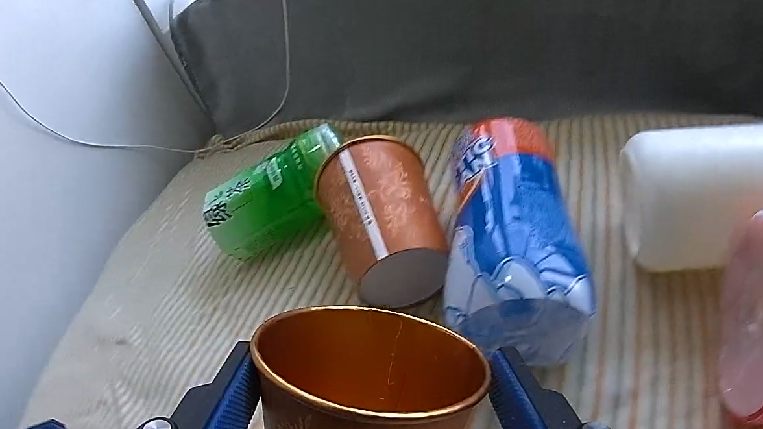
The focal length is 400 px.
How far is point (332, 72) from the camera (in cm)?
42.0
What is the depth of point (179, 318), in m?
0.309
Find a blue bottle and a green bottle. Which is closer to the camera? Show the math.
Blue bottle: at (518, 260), depth ≈ 14.8 cm
Green bottle: at (265, 208), depth ≈ 29.1 cm
Depths: 14.8 < 29.1
Closer: blue bottle
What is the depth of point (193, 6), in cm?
43.7
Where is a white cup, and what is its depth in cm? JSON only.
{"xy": [706, 195], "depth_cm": 13.2}
